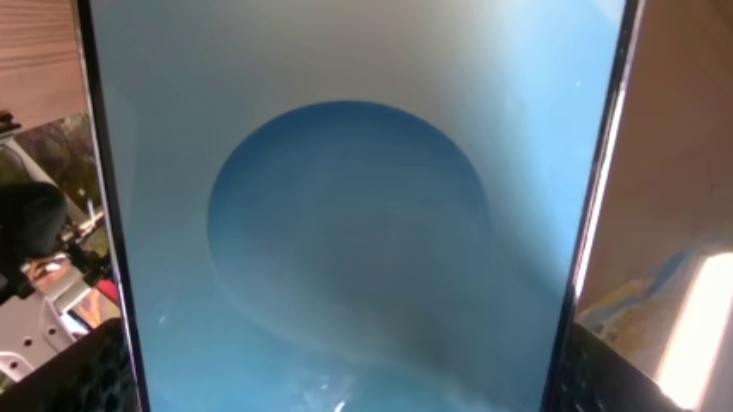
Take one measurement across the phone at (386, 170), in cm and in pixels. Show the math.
True span ≈ 7.2 cm
Edge pixels: (102, 170), (605, 170)
Apparent span = 605 - 102 = 503 px
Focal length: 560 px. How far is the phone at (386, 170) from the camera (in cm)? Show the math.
Distance = focal length · true span / apparent span = 560 · 7.2 / 503 = 8.0 cm
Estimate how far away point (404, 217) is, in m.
0.08
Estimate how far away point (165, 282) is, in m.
0.09
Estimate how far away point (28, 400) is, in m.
0.06
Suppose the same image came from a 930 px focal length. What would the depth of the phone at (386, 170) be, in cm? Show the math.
Distance = focal length · true span / apparent span = 930 · 7.2 / 503 = 13.3 cm
